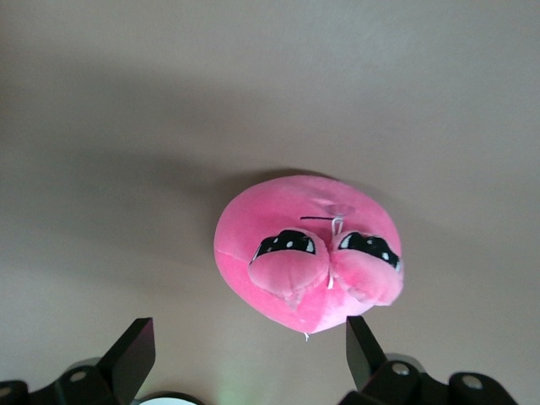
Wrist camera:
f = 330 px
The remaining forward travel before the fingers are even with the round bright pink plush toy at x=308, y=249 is 0.062 metres.
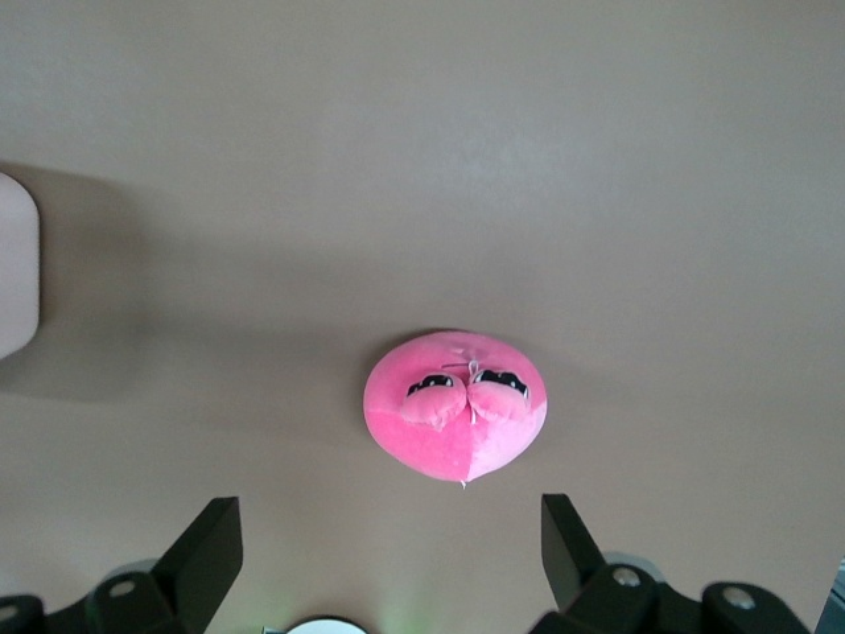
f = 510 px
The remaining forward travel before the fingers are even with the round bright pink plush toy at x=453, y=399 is 0.251 metres.
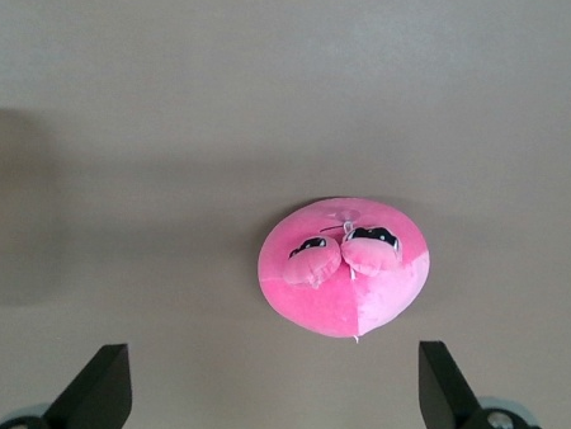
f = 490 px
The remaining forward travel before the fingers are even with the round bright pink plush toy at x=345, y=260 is 0.290 metres.
